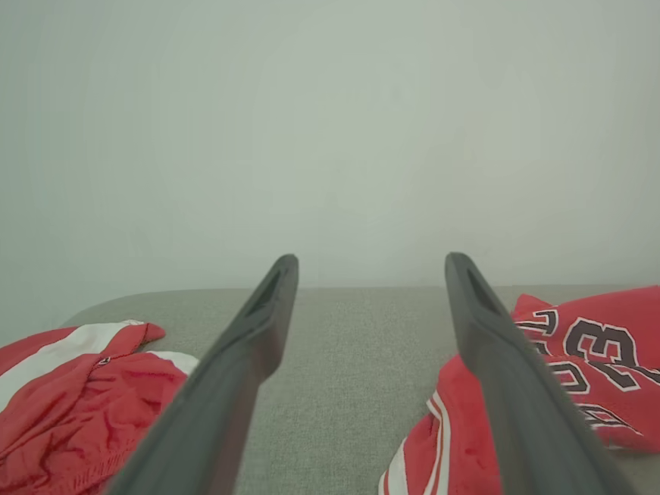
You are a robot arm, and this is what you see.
Measure how far the point at (447, 85) and the point at (162, 30) are from each other.
A. 16.0 cm
B. 66.7 cm
C. 25.8 cm
D. 41.5 cm
Answer: D.
The point at (556, 271) is how far from the camera?
A. 37.5 cm
B. 63.2 cm
Answer: B.
Measure the straight-line distance from the point at (256, 312) to the point at (272, 147).
A. 52.3 cm
B. 30.1 cm
Answer: A.
Estimate the camera's range to the point at (162, 68).
A. 54.5 cm
B. 79.7 cm
Answer: A.
From the camera, how far is the point at (288, 10)?
A. 271.0 cm
B. 52.0 cm
C. 90.1 cm
D. 156.3 cm
Answer: B.
Give me the range from the camera to the point at (272, 147).
A. 225.9 cm
B. 29.2 cm
C. 114.2 cm
D. 57.7 cm
Answer: D.
Estimate how far from the lens the point at (256, 312) is.
A. 30.7 cm
B. 8.7 cm
C. 20.2 cm
D. 13.3 cm
Answer: B.
How far from the camera would you say the point at (447, 85) is?
A. 25.3 cm
B. 54.2 cm
Answer: B.
